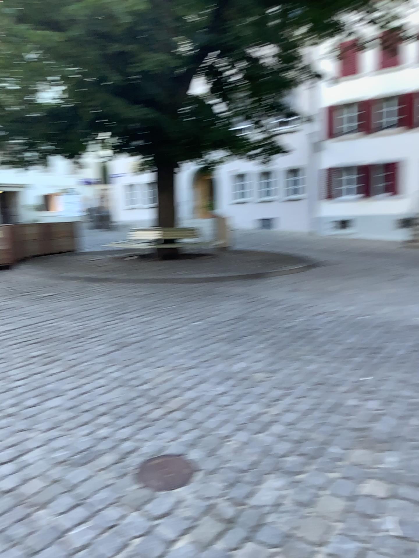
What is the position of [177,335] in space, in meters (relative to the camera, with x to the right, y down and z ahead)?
(-0.32, 0.64, 4.67)

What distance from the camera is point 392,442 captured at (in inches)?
99.3

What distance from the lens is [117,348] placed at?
4.29m

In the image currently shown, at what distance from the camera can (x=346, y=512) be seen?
1.98 m

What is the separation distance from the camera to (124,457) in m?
2.45

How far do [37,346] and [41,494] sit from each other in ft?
7.91

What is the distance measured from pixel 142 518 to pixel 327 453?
3.40 feet

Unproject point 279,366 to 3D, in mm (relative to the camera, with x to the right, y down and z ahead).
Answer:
(580, 765, 3785)

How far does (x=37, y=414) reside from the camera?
9.74 feet

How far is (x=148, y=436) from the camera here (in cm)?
268

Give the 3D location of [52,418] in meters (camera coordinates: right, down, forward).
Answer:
(-0.98, 0.92, 2.91)

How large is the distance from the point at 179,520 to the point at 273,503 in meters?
0.43

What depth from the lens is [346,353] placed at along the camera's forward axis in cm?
409

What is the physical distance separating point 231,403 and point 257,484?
903 mm

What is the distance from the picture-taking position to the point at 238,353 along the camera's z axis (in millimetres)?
4141

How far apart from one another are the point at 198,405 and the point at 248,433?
0.50 m

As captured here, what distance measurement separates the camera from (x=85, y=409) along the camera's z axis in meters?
3.03
